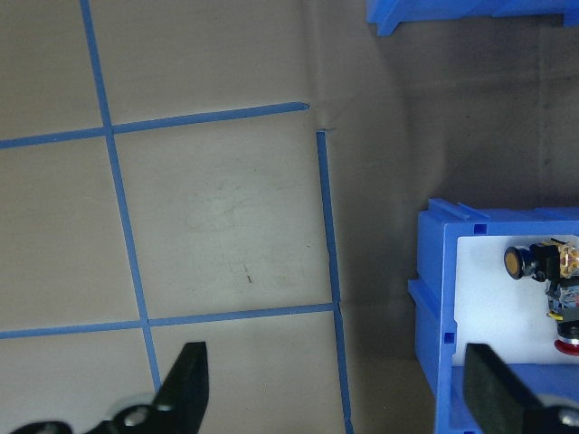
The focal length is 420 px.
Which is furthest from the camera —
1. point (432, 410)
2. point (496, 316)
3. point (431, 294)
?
point (432, 410)

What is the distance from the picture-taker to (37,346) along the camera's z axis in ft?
1.774

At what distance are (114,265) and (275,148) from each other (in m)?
0.244

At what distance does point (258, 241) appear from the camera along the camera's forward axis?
0.495 metres

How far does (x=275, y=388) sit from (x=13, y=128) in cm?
44.4

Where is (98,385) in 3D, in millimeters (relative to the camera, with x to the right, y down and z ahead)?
(-255, 220, 547)

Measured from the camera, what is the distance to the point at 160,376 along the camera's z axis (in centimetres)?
53.8

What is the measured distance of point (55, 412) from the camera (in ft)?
1.836

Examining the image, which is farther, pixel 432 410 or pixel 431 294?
pixel 432 410

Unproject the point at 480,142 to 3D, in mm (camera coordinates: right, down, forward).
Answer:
(206, -82, 459)

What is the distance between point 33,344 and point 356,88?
0.516 m

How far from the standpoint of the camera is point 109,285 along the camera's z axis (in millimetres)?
517

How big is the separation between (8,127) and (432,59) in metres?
0.486

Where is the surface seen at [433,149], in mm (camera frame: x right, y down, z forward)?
(155, -75, 463)

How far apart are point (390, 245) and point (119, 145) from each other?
0.333m

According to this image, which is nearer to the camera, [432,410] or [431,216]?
[431,216]

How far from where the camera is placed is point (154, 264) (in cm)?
50.8

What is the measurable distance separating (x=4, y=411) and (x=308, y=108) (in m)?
0.569

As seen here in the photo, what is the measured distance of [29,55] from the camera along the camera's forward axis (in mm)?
468

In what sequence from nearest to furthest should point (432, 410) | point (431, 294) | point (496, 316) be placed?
point (431, 294) < point (496, 316) < point (432, 410)

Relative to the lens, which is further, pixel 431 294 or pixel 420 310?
pixel 420 310

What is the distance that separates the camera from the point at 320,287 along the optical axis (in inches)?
19.77

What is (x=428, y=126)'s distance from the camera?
45.9 cm
